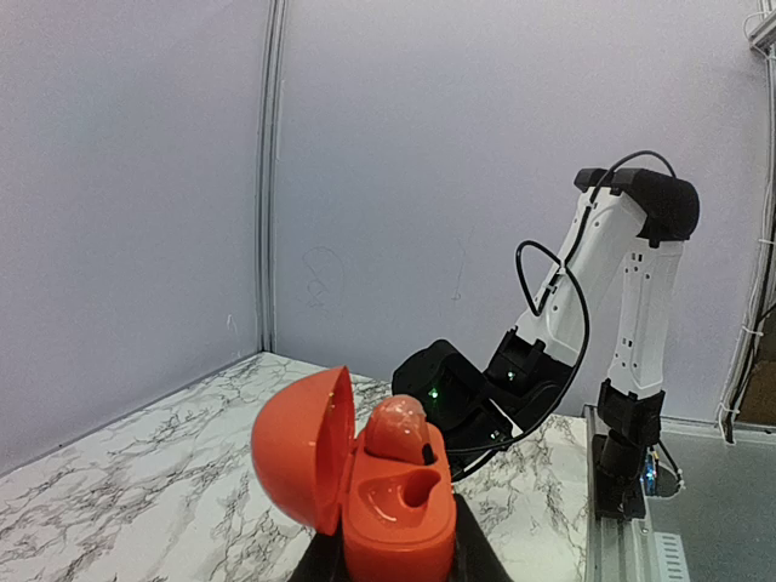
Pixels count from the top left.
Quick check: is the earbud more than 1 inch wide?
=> No
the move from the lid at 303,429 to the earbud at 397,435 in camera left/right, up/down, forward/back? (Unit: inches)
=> 0.7 inches right; 0.2 inches down; 0.5 inches forward
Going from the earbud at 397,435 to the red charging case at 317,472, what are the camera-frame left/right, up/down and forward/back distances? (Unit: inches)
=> 0.5 inches left; 0.0 inches down; 0.7 inches back
